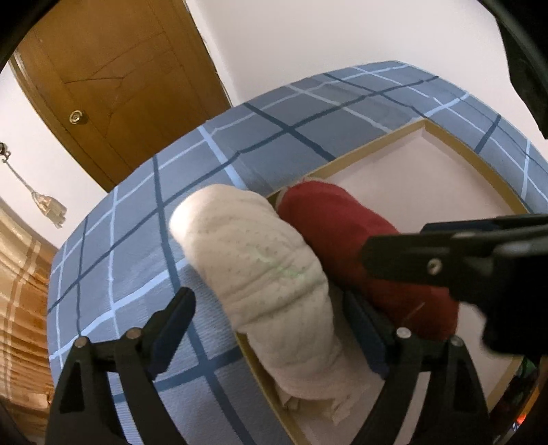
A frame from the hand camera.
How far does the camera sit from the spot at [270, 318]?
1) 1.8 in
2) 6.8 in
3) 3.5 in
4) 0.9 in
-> 3) 3.5 in
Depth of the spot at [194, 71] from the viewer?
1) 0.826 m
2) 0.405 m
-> 1) 0.826 m
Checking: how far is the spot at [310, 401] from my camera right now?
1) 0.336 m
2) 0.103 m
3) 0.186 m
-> 2) 0.103 m
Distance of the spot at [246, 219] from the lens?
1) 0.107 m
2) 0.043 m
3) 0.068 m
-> 1) 0.107 m
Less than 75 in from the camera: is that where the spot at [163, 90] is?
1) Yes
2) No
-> 1) Yes
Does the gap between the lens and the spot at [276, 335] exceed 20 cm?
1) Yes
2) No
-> 2) No
